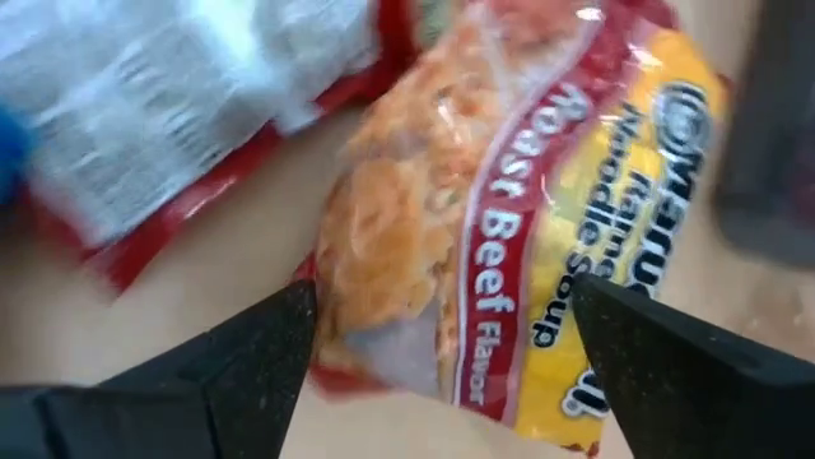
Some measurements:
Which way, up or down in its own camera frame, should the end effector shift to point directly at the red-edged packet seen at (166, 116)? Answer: up
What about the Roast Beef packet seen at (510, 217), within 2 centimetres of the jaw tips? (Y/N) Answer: N
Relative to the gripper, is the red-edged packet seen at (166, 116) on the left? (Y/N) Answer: Y
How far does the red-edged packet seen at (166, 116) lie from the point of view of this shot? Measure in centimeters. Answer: 8.7 centimetres
